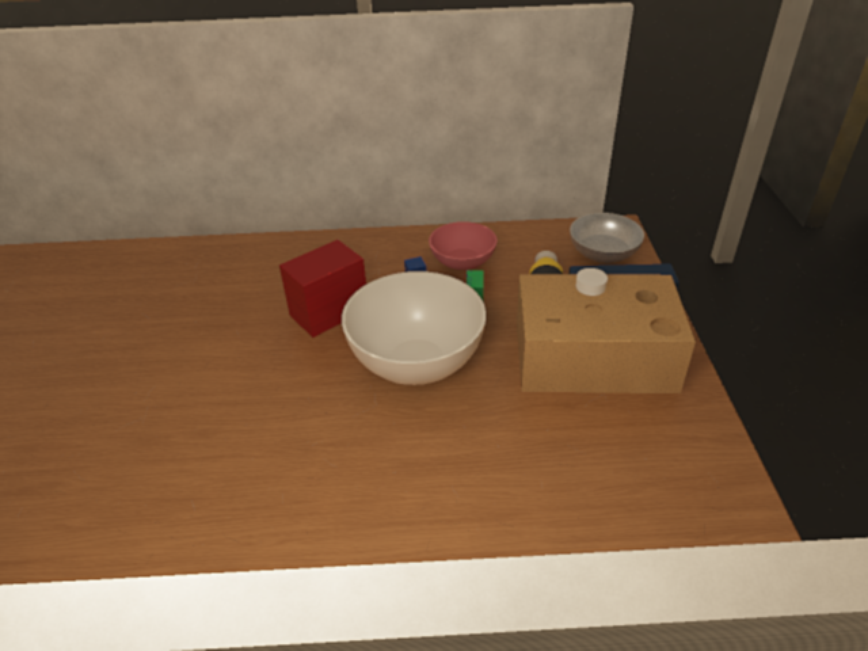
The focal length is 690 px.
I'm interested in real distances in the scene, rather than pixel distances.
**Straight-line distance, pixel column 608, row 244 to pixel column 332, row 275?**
409 mm

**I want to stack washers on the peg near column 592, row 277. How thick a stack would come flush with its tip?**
14 mm

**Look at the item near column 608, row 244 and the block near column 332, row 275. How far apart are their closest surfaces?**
299 mm

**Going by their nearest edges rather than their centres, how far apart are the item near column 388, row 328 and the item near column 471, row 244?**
89 mm

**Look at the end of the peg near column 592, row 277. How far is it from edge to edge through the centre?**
34 mm

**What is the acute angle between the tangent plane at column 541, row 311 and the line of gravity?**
90 degrees

